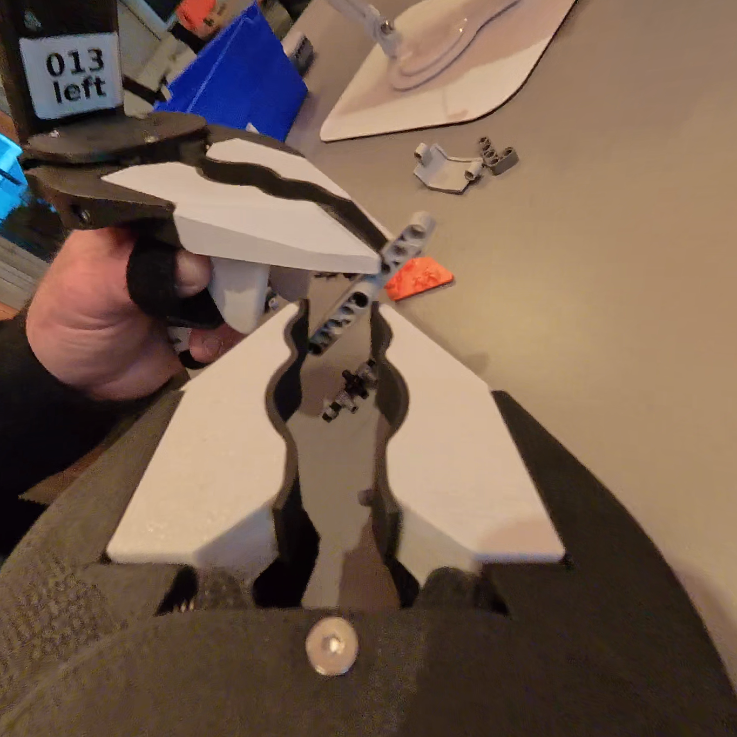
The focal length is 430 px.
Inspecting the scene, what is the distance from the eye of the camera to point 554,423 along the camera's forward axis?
0.174 metres

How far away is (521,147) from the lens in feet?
0.818

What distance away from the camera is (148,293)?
152 mm

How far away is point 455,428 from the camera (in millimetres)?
86

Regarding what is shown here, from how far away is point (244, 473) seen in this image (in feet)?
0.244

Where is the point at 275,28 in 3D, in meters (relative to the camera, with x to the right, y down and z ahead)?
(-0.819, -2.980, 3.587)

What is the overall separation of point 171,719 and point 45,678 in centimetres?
1.8

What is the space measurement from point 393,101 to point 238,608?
40.2 centimetres

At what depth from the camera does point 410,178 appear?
0.303 meters

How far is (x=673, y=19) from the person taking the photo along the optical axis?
0.736 feet

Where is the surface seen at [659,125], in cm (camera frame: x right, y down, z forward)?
(13.2, -11.2, 20.3)

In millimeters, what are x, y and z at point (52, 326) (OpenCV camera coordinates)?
(-151, -20, 196)

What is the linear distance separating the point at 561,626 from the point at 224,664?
4.1 centimetres

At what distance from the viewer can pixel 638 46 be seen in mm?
229

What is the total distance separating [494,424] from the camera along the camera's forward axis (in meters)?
0.088
